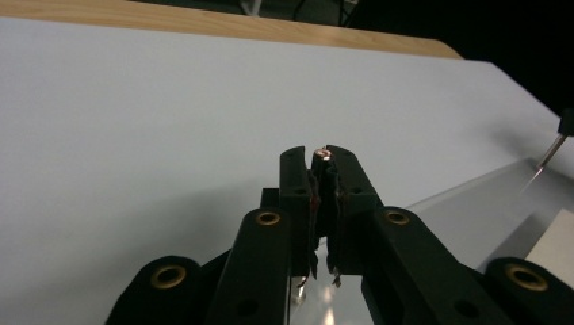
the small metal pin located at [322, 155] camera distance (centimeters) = 10.0
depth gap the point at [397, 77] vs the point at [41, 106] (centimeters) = 18.0
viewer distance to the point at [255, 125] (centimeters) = 18.9
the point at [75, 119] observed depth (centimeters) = 14.3
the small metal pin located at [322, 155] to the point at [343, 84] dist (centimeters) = 18.3
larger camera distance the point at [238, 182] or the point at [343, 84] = point at [343, 84]
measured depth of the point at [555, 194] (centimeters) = 28.4
